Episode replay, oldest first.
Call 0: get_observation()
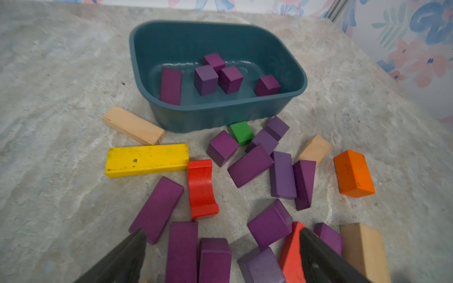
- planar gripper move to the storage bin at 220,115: Left by 4 mm, then up by 26 mm.
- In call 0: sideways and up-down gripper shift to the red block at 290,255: Right by 72 mm, then down by 90 mm.
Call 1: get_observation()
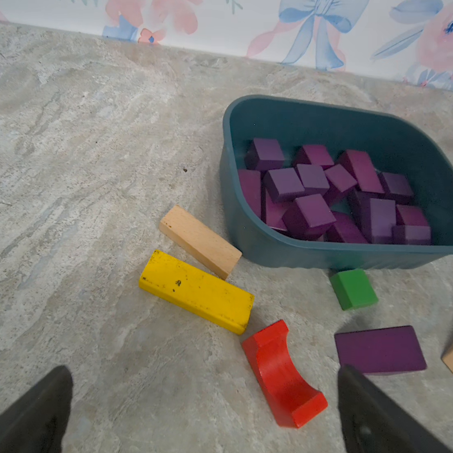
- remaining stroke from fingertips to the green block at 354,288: 131 mm.
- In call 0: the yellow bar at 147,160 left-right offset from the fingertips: Left by 88 mm.
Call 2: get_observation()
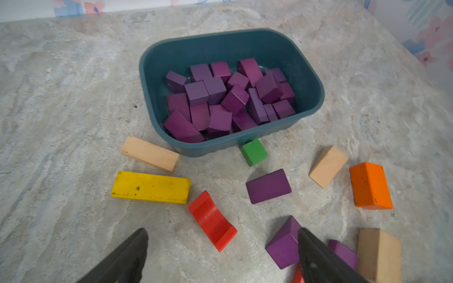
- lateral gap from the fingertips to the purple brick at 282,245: Right by 70 mm.
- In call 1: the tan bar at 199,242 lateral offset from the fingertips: Left by 6 mm.
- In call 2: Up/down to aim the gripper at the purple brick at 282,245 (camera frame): Down.
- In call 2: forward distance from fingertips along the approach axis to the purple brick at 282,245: 55 mm.
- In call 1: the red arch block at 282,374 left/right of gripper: Right.
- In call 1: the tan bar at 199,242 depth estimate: 237 mm.
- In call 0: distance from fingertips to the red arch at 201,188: 95 mm.
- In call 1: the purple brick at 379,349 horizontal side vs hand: Right.
